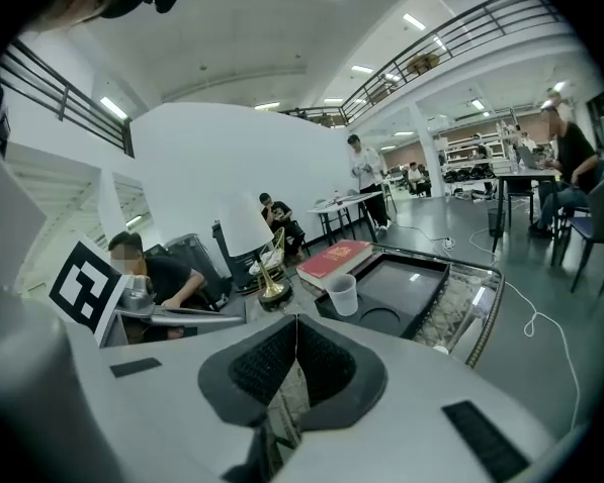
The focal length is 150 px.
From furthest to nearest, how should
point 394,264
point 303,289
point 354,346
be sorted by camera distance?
point 303,289 → point 394,264 → point 354,346

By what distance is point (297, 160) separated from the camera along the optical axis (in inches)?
105.86

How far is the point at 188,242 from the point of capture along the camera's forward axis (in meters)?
1.674

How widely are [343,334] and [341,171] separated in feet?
11.653

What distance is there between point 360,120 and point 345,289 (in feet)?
17.436

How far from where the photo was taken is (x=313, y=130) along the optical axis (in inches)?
109.21

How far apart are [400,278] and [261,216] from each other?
1.472 feet

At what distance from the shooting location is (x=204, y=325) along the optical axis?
4.30 inches

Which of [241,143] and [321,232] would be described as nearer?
[241,143]

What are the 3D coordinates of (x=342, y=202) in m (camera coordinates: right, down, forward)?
(0.439, -0.420, 1.604)

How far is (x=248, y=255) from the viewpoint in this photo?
1.869 m

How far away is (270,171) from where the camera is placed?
2.497 metres

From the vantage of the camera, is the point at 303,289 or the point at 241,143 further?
the point at 241,143

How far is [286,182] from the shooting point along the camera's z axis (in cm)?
263.7

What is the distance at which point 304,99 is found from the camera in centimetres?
417.6

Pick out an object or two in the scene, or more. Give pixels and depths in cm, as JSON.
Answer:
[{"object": "tray", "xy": [416, 279], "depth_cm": 35.4}, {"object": "cup", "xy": [342, 294], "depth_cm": 30.2}]

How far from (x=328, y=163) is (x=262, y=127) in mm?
1472

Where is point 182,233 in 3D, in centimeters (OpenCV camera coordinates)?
(-191.0, -12.1, 206.5)
